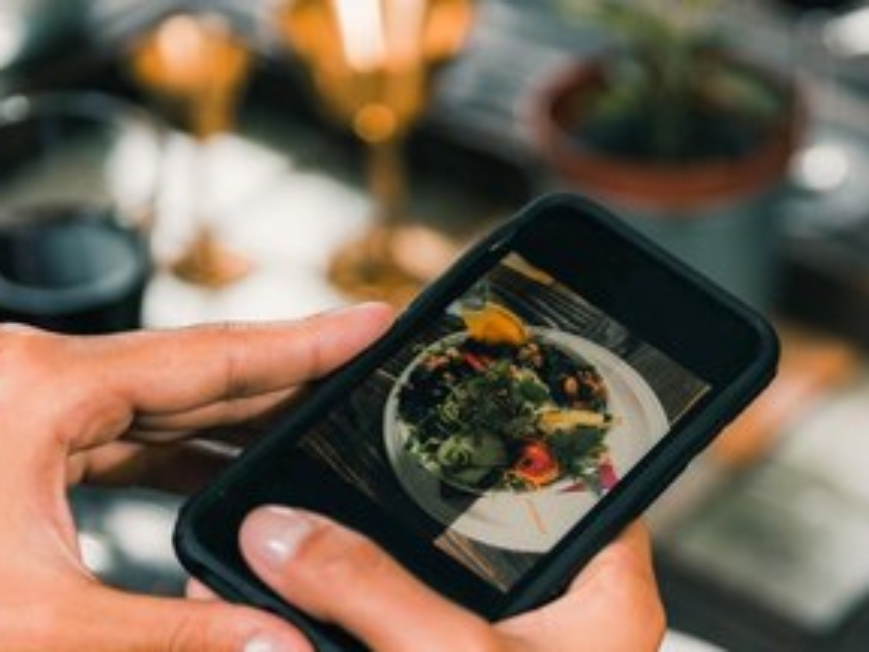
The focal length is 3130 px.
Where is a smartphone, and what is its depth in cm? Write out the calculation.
Position in the image: (502, 424)
Edge pixels: (212, 587), (719, 291)
Size in the image = sqrt((719 - 212)^2 + (587 - 291)^2) = 587 px
Actual size: about 14.3 cm
Depth = focal length * actual size / size in the image = 3130 * 14.3 / 587 = 76.3 cm
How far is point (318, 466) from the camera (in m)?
0.76
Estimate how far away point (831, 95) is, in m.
1.33
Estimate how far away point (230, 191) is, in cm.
129.9
